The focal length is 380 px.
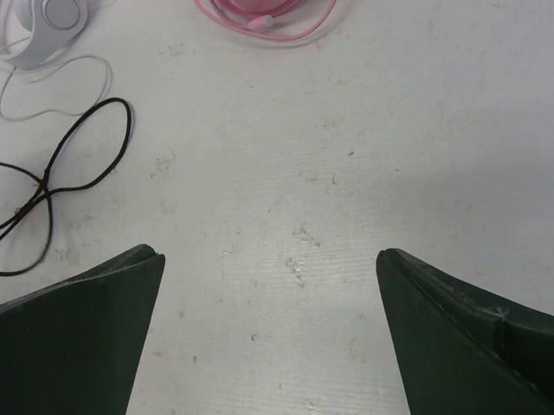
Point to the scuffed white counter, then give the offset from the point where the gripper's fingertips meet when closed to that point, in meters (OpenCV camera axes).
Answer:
[431, 130], offset (0.135, -0.084, 0.170)

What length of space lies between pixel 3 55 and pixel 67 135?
0.544 feet

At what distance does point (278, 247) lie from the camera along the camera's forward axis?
1.125 ft

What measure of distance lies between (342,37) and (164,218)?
10.10 inches

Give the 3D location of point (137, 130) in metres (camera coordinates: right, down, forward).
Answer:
(-0.162, -0.090, 0.432)

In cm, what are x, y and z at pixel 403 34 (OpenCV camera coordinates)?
(11.8, -16.1, 34.6)

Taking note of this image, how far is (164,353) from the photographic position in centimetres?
35.8

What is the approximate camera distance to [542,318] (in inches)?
3.02

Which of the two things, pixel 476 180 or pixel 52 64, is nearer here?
pixel 476 180

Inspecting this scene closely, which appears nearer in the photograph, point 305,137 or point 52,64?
point 305,137

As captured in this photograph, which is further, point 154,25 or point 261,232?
point 154,25

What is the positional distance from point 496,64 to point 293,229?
0.221 meters

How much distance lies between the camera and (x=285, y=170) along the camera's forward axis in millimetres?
357

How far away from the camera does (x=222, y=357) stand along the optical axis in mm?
338

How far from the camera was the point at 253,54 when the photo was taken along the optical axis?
400 millimetres

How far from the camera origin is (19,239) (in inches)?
18.10

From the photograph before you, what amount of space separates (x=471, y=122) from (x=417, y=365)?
26.1cm

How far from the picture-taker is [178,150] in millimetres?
405
